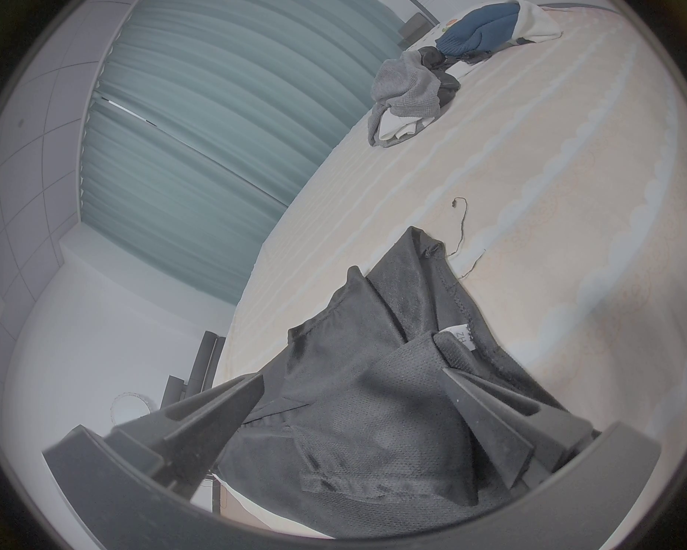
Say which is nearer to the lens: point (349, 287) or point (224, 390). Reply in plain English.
That's point (224, 390).
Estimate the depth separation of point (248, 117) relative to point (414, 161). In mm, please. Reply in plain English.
Roughly 780mm farther from the camera.
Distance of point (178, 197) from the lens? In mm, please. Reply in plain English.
Depth: 1336mm.
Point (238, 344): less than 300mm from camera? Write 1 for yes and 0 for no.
0
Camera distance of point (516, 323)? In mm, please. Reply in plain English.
Close to 81mm.
